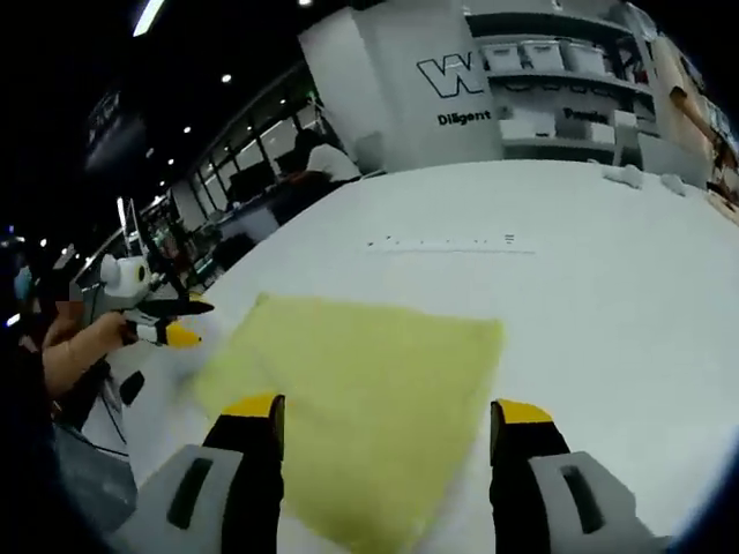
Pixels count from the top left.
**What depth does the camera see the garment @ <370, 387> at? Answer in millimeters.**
Depth: 193 millimeters.

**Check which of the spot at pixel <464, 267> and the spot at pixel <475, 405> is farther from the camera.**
I'd go with the spot at pixel <464, 267>.

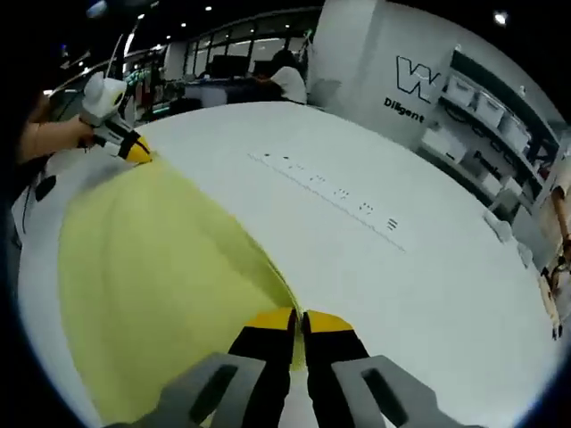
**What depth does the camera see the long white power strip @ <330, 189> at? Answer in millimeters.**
Depth: 266 millimeters.

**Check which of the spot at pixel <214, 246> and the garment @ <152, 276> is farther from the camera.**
I'd go with the spot at pixel <214, 246>.

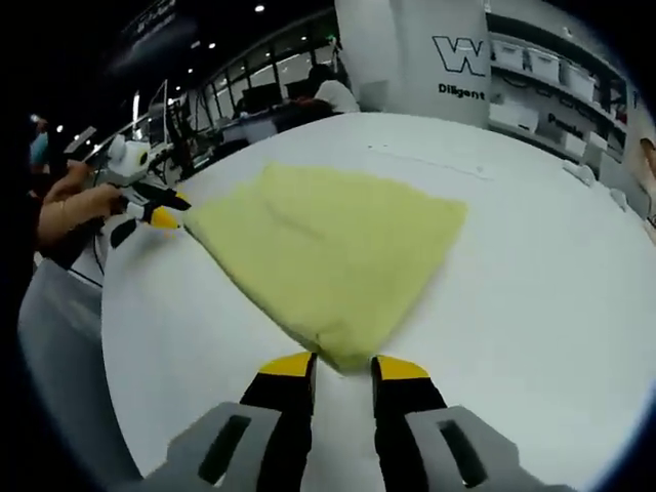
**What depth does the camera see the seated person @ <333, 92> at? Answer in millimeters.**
Depth: 1625 millimeters.

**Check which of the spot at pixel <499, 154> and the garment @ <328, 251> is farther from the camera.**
I'd go with the spot at pixel <499, 154>.

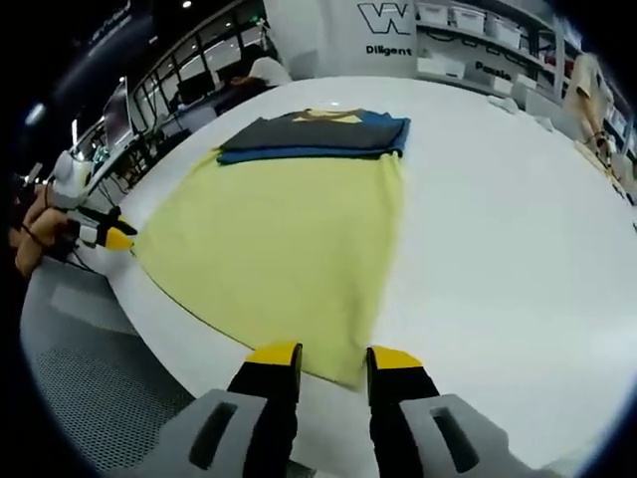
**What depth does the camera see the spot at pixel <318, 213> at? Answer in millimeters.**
Depth: 193 millimeters.

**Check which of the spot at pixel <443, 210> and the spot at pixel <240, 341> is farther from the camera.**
I'd go with the spot at pixel <443, 210>.

